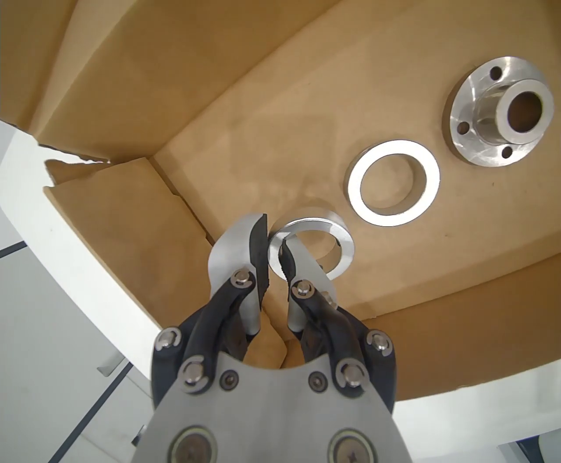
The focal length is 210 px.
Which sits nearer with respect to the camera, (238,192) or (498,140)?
(498,140)

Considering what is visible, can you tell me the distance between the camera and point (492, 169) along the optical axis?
0.115 m

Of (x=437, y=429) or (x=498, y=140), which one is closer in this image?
(x=498, y=140)

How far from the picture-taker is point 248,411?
0.169ft

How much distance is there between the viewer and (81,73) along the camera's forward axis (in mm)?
83

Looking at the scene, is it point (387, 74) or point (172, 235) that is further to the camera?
point (172, 235)

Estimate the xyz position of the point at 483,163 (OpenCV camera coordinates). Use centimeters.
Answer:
(11.9, -4.0, 11.1)

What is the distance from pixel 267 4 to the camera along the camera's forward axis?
0.088 m

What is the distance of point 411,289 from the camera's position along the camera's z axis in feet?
0.509

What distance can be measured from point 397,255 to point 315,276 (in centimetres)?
8.5

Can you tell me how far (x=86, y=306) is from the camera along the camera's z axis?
252 mm

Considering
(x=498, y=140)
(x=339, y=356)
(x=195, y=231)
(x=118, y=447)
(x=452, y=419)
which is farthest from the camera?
(x=118, y=447)

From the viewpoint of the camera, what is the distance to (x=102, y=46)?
7.8cm

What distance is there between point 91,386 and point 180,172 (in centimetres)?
51.6

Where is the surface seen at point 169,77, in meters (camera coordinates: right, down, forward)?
(-0.053, -0.080, 0.103)

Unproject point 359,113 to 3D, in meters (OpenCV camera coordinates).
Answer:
(0.050, -0.071, 0.120)

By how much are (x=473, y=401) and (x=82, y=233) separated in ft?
1.218

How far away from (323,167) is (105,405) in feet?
1.976

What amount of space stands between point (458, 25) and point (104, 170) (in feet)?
0.712

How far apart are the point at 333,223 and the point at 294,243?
0.076 feet

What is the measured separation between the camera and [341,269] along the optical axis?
12.6 cm

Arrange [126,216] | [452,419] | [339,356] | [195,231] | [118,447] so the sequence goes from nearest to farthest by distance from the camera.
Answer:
[339,356]
[126,216]
[195,231]
[452,419]
[118,447]

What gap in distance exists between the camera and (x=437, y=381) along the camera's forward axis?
11.7 centimetres
